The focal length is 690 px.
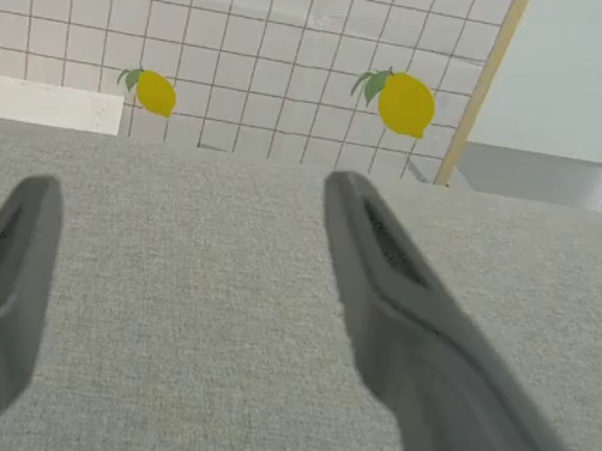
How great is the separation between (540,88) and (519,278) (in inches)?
35.23

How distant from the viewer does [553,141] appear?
125.2 cm

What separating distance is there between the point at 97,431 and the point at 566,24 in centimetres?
108.5

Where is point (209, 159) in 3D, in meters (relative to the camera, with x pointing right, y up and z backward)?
(-0.054, 0.039, -0.405)

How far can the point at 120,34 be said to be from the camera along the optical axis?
82.7 cm

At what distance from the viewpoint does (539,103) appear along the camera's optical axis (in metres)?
1.20

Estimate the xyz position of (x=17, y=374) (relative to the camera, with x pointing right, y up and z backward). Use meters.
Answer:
(-0.034, -0.018, -0.081)

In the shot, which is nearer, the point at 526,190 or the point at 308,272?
the point at 308,272

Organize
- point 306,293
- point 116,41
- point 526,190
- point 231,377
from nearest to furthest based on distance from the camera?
point 231,377
point 306,293
point 116,41
point 526,190

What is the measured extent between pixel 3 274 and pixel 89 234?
0.737ft

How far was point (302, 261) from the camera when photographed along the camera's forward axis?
0.33 m

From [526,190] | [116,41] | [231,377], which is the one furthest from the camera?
[526,190]

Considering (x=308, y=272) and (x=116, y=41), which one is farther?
(x=116, y=41)

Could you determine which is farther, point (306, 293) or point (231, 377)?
point (306, 293)

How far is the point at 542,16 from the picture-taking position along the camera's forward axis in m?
1.10

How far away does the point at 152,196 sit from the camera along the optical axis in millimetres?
342

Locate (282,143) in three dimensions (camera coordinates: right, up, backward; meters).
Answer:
(-0.027, 0.113, -0.948)

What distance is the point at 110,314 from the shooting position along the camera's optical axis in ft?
0.86

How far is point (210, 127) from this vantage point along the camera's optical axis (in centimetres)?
92.4

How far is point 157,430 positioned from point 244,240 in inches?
4.69

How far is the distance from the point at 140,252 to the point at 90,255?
2.2 cm

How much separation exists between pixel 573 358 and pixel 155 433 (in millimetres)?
189

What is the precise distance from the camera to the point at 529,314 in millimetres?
345
